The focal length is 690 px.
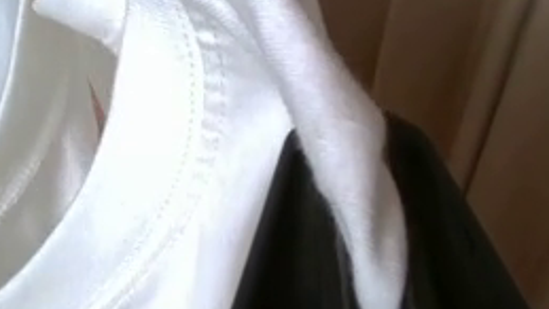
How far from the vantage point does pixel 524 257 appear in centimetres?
104.0

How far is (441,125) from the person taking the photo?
1046 millimetres

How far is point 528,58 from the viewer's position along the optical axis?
2.839 ft

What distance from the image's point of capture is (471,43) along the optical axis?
928mm

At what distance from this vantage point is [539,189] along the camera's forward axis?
0.955 meters

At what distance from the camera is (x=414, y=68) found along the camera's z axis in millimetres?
1036

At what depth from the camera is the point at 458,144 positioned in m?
1.035

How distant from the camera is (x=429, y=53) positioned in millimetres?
995

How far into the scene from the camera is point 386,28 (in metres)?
1.039
